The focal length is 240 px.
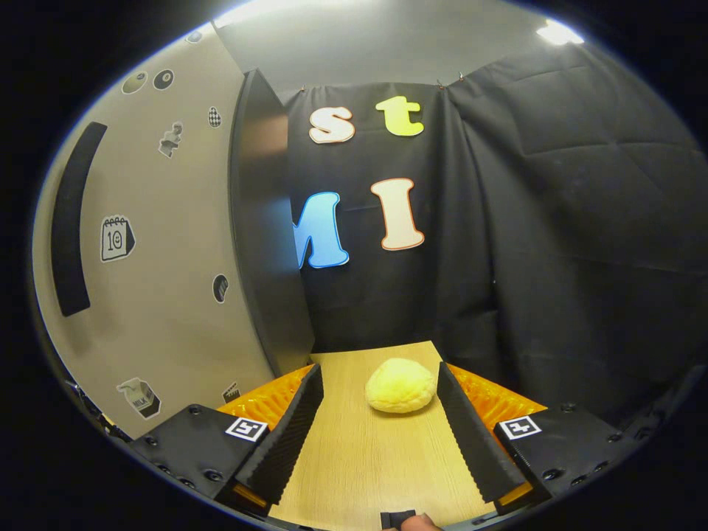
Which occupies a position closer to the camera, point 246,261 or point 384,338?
point 246,261

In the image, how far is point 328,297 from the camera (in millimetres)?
849

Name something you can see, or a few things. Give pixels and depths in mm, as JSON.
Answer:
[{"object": "yellow bun", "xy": [400, 385], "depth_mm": 450}]

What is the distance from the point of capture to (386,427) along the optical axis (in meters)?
0.400

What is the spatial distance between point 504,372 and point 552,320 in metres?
0.328

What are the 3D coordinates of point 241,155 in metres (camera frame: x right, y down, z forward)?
(-0.213, -0.227, 0.354)

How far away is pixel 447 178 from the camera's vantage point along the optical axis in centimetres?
76.6

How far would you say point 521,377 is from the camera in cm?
60.8

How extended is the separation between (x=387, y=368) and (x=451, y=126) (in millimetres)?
1014

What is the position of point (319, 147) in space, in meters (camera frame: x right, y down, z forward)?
(-0.151, -0.541, 0.834)

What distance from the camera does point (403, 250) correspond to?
2.703 ft

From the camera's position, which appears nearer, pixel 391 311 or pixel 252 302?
pixel 252 302

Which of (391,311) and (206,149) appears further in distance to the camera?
(391,311)

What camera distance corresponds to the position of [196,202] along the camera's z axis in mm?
256

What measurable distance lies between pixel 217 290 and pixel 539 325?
34.29 inches

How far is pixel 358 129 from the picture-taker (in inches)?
32.64

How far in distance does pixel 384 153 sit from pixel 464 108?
0.433m

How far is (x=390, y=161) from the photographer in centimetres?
81.7
